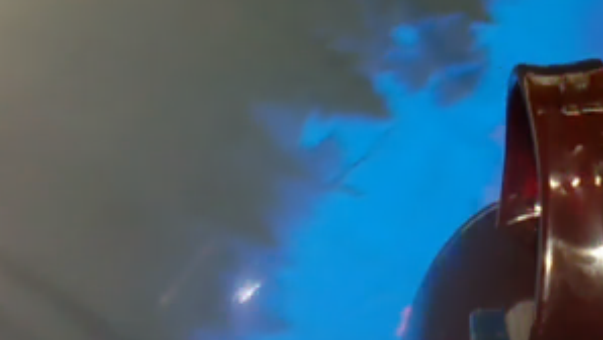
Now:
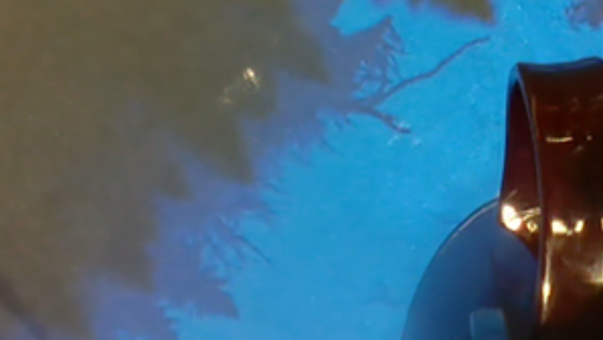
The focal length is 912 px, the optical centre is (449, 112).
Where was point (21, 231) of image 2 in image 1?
[144, 317]
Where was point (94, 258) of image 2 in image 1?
[193, 320]
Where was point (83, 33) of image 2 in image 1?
[156, 188]
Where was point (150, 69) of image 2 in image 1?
[201, 199]
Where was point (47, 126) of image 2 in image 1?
[146, 249]
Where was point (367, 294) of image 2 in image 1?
[365, 294]
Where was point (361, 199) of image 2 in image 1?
[345, 239]
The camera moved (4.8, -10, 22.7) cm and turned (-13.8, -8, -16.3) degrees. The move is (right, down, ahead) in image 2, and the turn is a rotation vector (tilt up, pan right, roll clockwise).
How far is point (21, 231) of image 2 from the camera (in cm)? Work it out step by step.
Same point in image 1: (144, 317)
Lens distortion: small
With the camera's turn undone = (144, 317) rotated by (13.8, 8, 16.3) degrees = (270, 22)
Shift in x = 270 - 21 = 249 px
Pixels from centre = 270 - 449 = -179 px
Depth = (focal length * move right - pixels from centre * move ahead) / shift = (912 * 4.8 - (-179) * 22.7) / 249 = (4377.6 - (-4063.3)) / 249 = 8440.9 / 249 = 33.9 cm
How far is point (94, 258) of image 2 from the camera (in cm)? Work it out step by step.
Same point in image 1: (193, 320)
Lens distortion: small
With the camera's turn undone = (193, 320) rotated by (13.8, 8, 16.3) degrees = (313, 38)
Shift in y = 38 - 258 = -220 px
Pixels from centre = 38 - 112 = -74 px
Depth = (focal length * move down - pixels from centre * move ahead) / shift = (912 * (-10) - (-74) * 22.7) / (-220) = (-9120 - (-1679.8)) / (-220) = -7440.2 / (-220) = 33.8 cm
